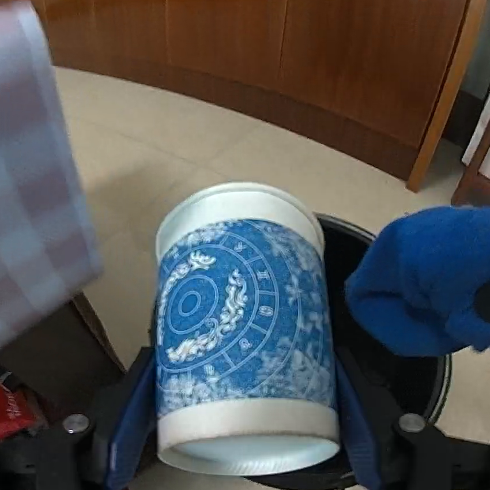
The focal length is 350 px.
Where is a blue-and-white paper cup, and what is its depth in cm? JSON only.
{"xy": [244, 331], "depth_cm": 9.0}
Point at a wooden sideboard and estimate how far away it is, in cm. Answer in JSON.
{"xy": [320, 6], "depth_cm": 59.9}
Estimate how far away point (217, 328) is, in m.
0.091
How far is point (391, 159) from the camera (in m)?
0.767
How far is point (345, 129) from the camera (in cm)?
79.2
